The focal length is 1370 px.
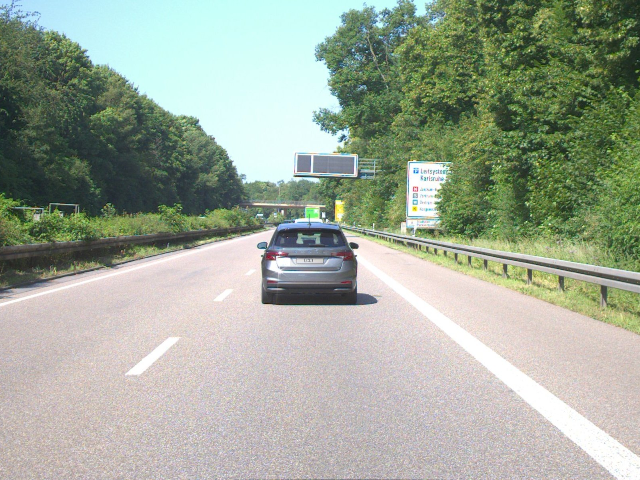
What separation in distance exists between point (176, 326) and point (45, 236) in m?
17.7

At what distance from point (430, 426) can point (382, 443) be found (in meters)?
0.95

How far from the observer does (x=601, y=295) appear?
26.8 metres

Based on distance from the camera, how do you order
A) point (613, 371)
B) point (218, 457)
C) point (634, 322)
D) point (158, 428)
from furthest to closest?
point (634, 322) > point (613, 371) > point (158, 428) > point (218, 457)

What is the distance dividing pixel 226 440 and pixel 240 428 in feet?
2.00

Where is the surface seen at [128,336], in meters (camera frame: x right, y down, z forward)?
(-2.47, 1.24, 17.68)

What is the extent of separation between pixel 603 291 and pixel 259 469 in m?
19.4

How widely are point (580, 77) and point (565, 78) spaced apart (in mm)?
673

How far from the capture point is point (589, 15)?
4539 centimetres

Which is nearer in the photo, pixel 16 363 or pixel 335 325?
pixel 16 363

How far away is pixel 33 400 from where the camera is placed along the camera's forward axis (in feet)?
37.9

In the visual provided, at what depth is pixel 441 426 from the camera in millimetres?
10260

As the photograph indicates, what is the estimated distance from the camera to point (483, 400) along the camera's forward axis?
11.8 metres

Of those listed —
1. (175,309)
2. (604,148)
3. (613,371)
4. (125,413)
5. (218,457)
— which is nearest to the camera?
(218,457)

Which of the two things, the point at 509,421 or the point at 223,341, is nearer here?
the point at 509,421

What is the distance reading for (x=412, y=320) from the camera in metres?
21.2

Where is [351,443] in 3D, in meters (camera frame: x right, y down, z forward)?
(0.22, 1.40, 9.52)

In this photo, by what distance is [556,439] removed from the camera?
973 cm

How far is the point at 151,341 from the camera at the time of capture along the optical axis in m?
17.1

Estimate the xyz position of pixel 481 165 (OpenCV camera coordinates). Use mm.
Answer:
(7436, -3442, 63246)

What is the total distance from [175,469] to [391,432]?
2030mm

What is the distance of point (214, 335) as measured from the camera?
18.0 meters

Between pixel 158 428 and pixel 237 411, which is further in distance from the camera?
pixel 237 411
